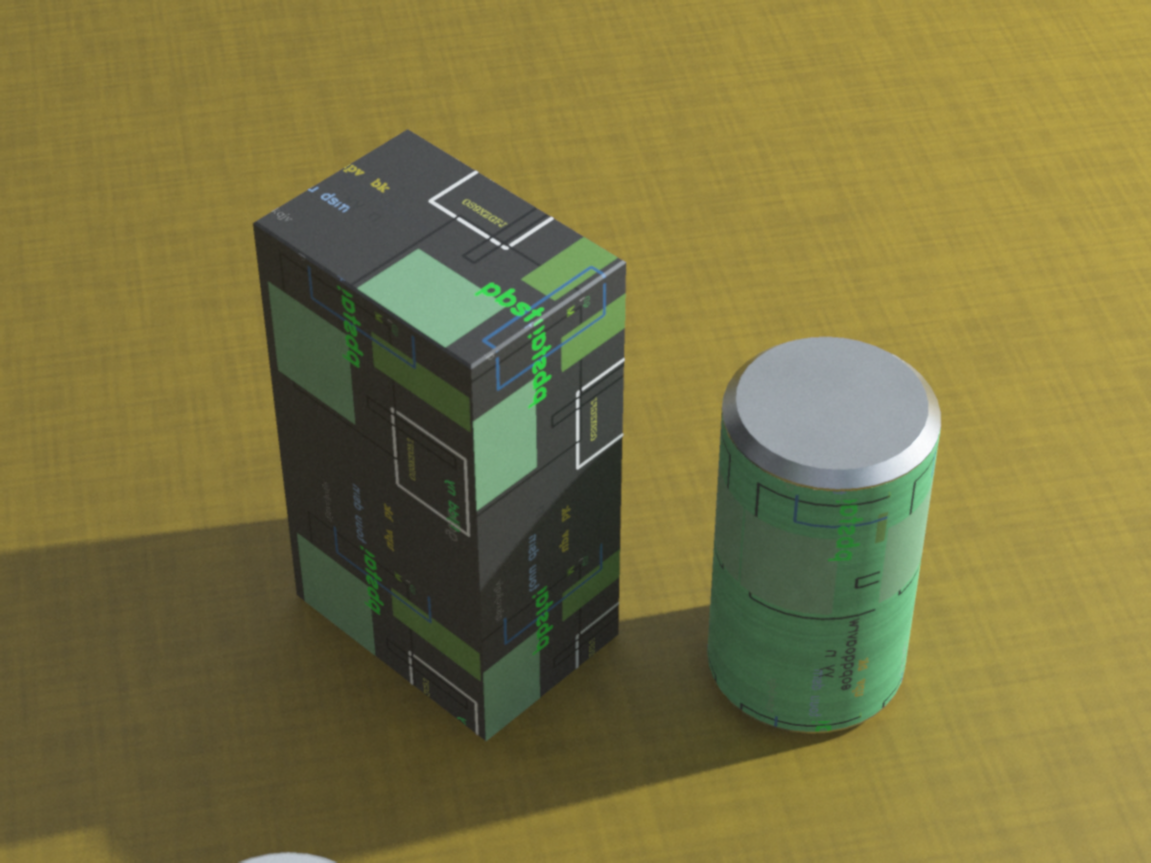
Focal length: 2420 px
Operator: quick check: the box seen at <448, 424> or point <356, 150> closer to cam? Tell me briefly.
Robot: I'd say the box seen at <448, 424>.
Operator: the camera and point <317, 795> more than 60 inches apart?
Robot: No
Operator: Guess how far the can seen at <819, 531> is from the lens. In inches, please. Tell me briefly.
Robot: The can seen at <819, 531> sits about 28.4 inches away.
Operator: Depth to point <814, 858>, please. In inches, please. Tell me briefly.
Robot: 29.8 inches from the camera.
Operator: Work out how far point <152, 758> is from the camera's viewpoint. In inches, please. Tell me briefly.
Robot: The camera is 30.9 inches from point <152, 758>.
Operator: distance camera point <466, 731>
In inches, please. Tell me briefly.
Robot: Somewhere near 31.2 inches.
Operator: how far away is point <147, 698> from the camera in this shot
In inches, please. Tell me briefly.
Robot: Close to 31.6 inches.
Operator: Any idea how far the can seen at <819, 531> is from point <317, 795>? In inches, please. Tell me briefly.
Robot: About 7.3 inches apart.
